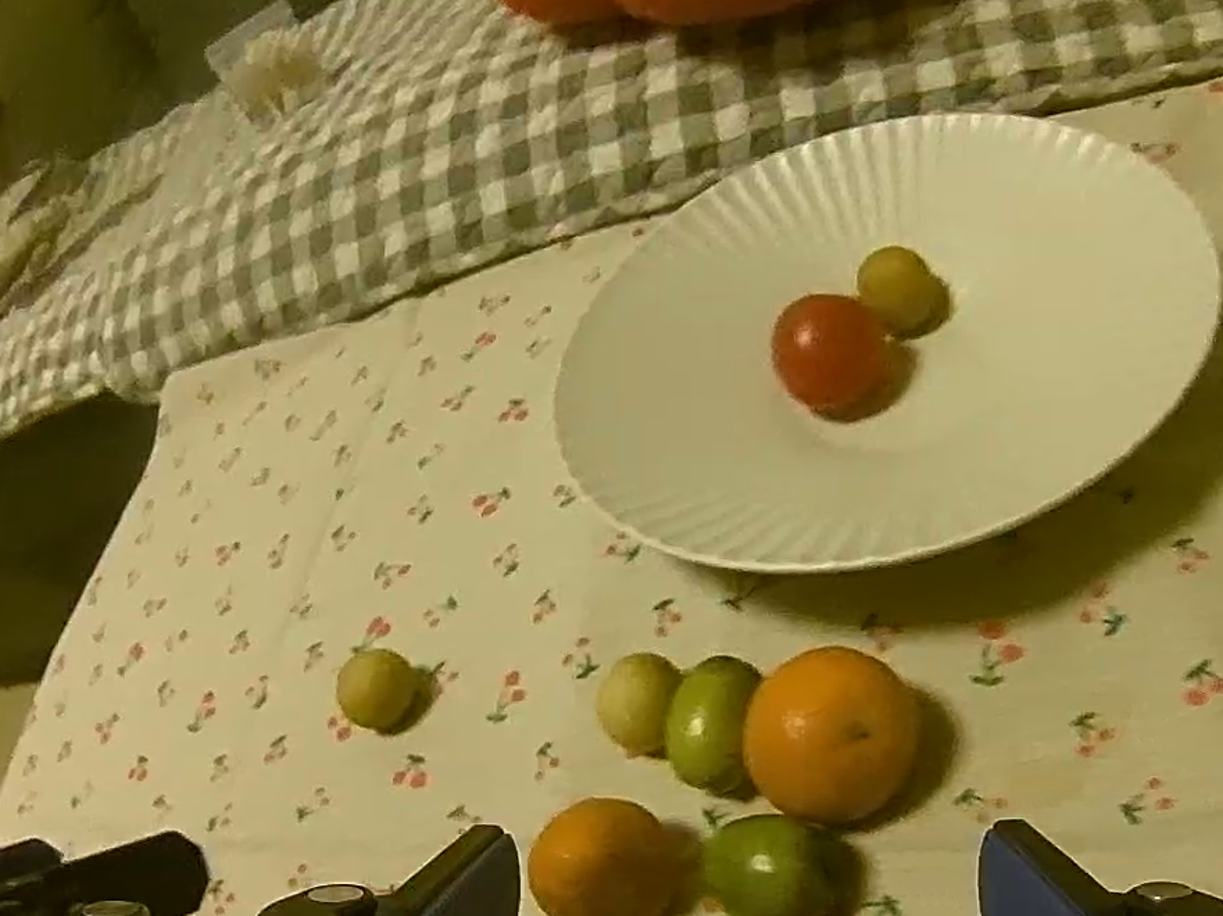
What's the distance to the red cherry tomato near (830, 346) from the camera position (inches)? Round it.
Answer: 12in.
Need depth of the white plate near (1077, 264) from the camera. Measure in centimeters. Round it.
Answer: 31cm.
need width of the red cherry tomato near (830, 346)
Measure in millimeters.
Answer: 36mm.
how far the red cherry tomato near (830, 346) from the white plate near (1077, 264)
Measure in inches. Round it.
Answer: 3in.
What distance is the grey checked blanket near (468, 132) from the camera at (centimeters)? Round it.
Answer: 47cm.
